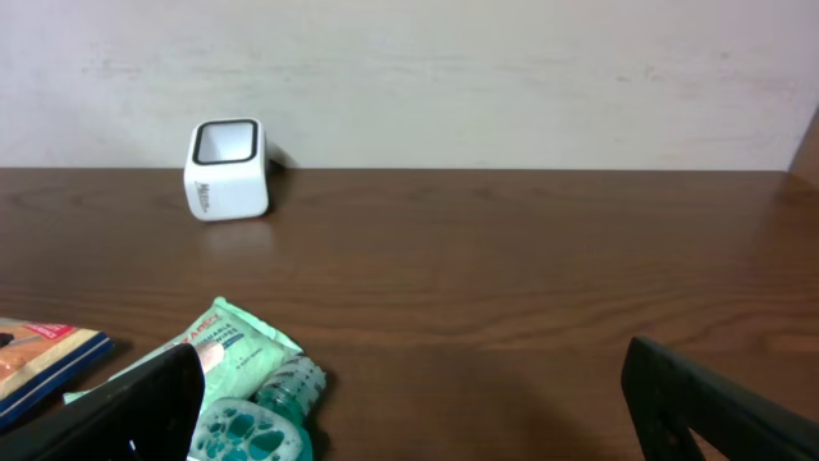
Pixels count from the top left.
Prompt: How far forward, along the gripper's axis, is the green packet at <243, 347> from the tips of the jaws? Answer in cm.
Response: Approx. 15.0 cm.

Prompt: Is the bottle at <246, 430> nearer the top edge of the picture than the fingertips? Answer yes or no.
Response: No.

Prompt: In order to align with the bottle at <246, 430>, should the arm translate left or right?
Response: For the bottle at <246, 430>, it's left.

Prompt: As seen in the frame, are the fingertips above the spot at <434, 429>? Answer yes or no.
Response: Yes.

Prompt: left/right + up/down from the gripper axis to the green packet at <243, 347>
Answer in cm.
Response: Move the gripper 11.1 cm left and 11.9 cm down.

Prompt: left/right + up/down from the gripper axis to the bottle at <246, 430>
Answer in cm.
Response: The sideways and vertical offset from the gripper's axis to the bottle at <246, 430> is 8.6 cm left and 11.9 cm down.

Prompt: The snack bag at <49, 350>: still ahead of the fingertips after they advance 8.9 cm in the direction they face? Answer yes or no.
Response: yes

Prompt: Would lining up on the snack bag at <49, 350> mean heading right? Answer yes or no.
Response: no

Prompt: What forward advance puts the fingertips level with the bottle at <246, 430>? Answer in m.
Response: Around 0.084 m forward.

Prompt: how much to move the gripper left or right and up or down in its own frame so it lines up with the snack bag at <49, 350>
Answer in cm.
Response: To line the gripper up with the snack bag at <49, 350> in its own frame, it should move 23.4 cm left and 11.3 cm down.

